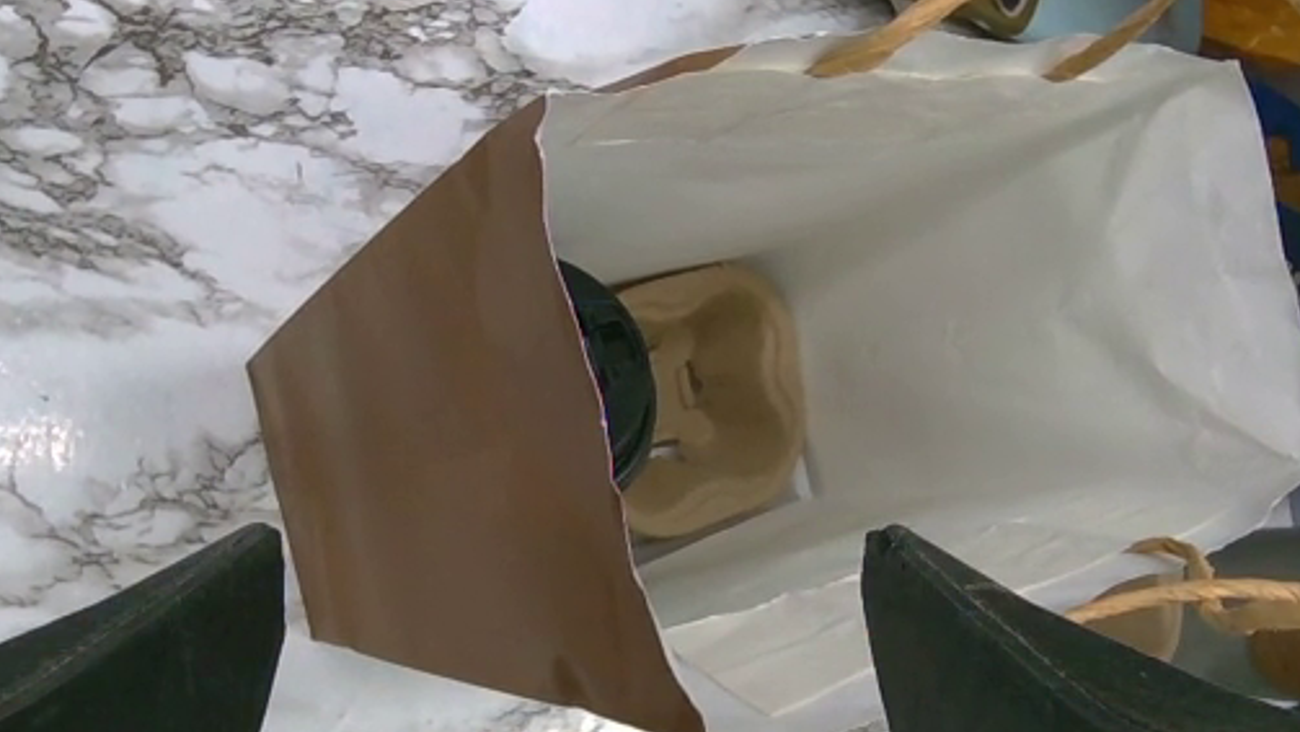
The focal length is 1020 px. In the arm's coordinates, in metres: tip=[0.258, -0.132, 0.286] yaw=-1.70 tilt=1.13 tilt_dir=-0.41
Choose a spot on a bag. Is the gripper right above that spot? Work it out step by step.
Bag: pixel (1027, 267)
Where the gripper would land: (247, 583)
Error right in the picture ≈ 0.206 m
Error up in the picture ≈ 0.099 m
Picture right, in the arm's axes = (cos(yaw), sin(yaw)) = (cos(-1.70), sin(-1.70)) = (-0.129, -0.992)
Picture up, in the arm's axes = (-sin(yaw), cos(yaw)) = (0.992, -0.129)
Move = error right × picture right + error up × picture up = 0.206 × (-0.129, -0.992) + 0.099 × (0.992, -0.129) = (0.072, -0.217) m
Target = tip + move = (0.258, -0.132) + (0.072, -0.217) = (0.330, -0.349) m
Length of the move = √(0.072² + (-0.217)²) = 0.229 m
Lined up (within 0.02 m)? 0.229 ≥ 0.02, so no
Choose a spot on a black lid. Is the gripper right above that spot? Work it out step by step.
Black lid: pixel (613, 342)
Where the gripper would land: (247, 583)
Error right in the picture ≈ 0.076 m
Error up in the picture ≈ 0.069 m
Picture right, in the arm's axes = (cos(yaw), sin(yaw)) = (cos(-1.70), sin(-1.70)) = (-0.129, -0.992)
Picture up, in the arm's axes = (-sin(yaw), cos(yaw)) = (0.992, -0.129)
Move = error right × picture right + error up × picture up = 0.076 × (-0.129, -0.992) + 0.069 × (0.992, -0.129) = (0.059, -0.084) m
Target = tip + move = (0.258, -0.132) + (0.059, -0.084) = (0.317, -0.216) m
Length of the move = √(0.059² + (-0.084)²) = 0.103 m
Lined up (within 0.02 m)? 0.103 ≥ 0.02, so no
